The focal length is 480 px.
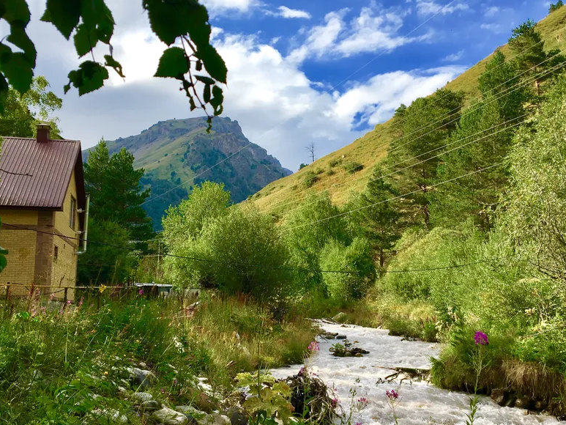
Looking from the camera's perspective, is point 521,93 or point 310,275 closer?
point 521,93

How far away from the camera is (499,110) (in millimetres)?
36102

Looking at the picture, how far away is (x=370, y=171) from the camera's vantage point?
76671 mm

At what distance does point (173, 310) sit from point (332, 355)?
744cm

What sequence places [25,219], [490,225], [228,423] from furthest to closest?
1. [490,225]
2. [25,219]
3. [228,423]

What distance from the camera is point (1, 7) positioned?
100cm

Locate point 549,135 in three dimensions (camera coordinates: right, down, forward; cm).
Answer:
(837, -239, 1560)

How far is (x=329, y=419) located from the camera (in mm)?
7860

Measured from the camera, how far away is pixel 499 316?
1457 centimetres

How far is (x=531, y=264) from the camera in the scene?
1167 centimetres

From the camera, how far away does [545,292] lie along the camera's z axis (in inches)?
505

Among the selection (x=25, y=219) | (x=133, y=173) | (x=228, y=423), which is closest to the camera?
(x=228, y=423)

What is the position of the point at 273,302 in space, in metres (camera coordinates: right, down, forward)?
(-0.50, 4.58, 23.85)

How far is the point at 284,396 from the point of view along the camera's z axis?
535 centimetres

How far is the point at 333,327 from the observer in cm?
2715

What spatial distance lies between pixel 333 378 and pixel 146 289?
5.85m

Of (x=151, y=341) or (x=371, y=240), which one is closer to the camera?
(x=151, y=341)

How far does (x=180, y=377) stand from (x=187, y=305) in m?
6.87

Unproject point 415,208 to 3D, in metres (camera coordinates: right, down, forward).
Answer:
(12.76, -0.34, 46.89)

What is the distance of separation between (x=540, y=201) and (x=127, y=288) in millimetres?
9643

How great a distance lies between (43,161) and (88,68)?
22.3 m

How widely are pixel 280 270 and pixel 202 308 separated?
32.8 feet

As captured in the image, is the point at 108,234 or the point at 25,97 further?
the point at 108,234
